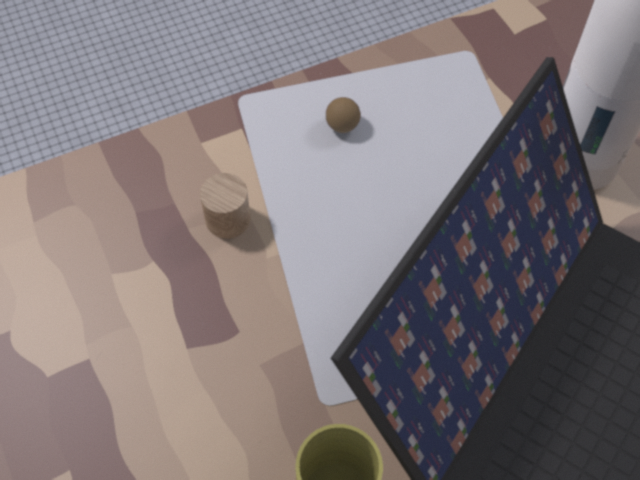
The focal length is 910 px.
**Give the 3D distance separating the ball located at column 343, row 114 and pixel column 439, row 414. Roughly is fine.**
36 cm

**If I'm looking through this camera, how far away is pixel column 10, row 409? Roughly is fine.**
87 cm

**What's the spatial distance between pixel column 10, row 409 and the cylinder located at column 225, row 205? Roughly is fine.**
28 cm

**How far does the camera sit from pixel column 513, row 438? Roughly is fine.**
84 cm

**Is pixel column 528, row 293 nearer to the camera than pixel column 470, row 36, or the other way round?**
Pixel column 528, row 293

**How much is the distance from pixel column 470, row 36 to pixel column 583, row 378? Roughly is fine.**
45 cm

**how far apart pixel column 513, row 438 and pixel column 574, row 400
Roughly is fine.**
7 cm

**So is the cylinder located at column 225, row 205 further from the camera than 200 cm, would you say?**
No

